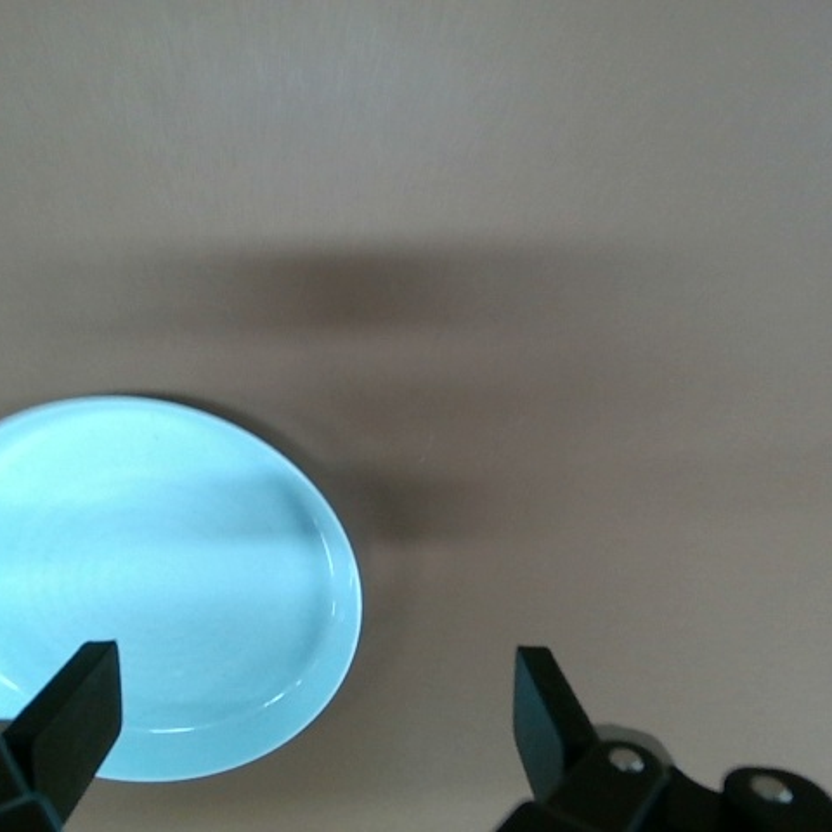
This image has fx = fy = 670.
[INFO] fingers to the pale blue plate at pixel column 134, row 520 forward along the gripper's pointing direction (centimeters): 11.9
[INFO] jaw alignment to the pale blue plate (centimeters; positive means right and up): (-8.6, 0.3)
